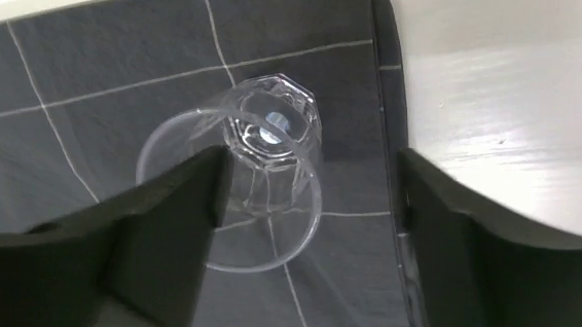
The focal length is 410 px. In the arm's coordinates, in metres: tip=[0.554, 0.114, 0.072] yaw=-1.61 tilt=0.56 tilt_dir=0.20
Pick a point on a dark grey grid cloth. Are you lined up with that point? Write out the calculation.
Dark grey grid cloth: pixel (88, 76)
Going straight down, the gripper lands at: (327, 115)
Offset right in the image ≈ -0.116 m
Offset up in the image ≈ 0.015 m
Image right, in the arm's axes = (cos(yaw), sin(yaw)) = (cos(-1.61), sin(-1.61)) = (-0.039, -0.999)
Image up, in the arm's axes = (-sin(yaw), cos(yaw)) = (0.999, -0.039)
Move = offset right · image right + offset up · image up = -0.116 · (-0.039, -0.999) + 0.015 · (0.999, -0.039) = (0.020, 0.115) m
Goal = tip + move = (0.554, 0.114) + (0.020, 0.115) = (0.574, 0.229) m
Distance to move = √(0.020² + 0.115²) = 0.117 m
Lined up (within 0.02 m)? 0.117 ≥ 0.02, so no
